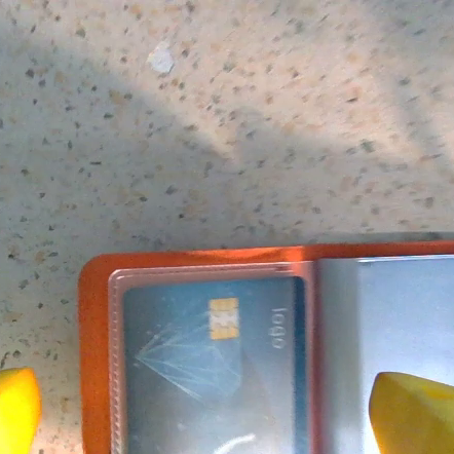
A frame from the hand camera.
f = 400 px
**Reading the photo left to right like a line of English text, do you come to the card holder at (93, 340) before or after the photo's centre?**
before

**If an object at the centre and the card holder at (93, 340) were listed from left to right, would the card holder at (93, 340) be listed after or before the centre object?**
before

